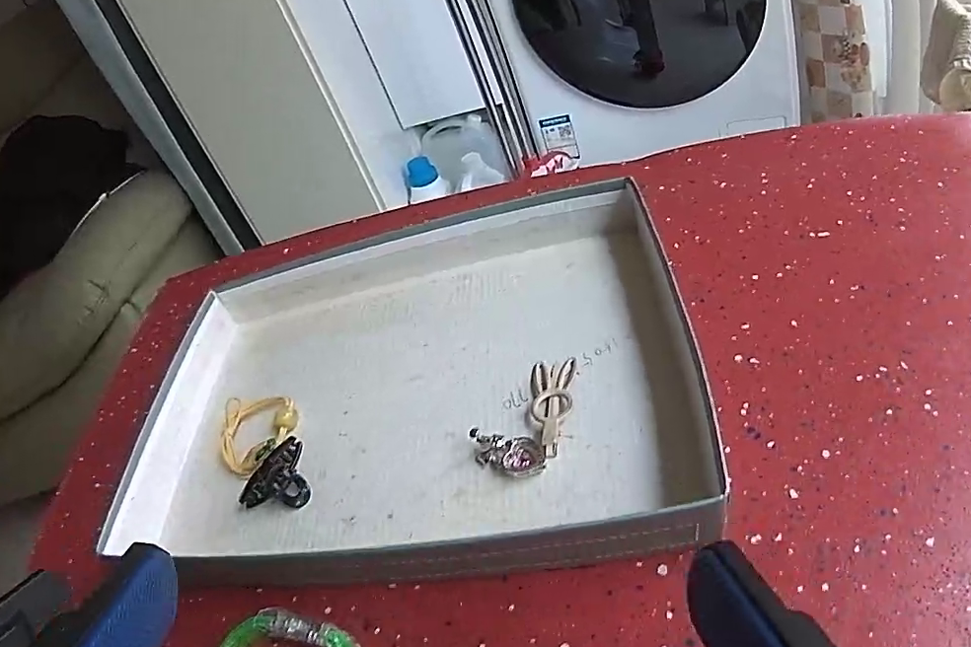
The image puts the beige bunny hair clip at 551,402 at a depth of 269 mm.
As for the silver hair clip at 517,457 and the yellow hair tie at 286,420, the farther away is the yellow hair tie.
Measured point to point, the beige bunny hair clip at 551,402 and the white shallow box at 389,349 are 110 mm apart.
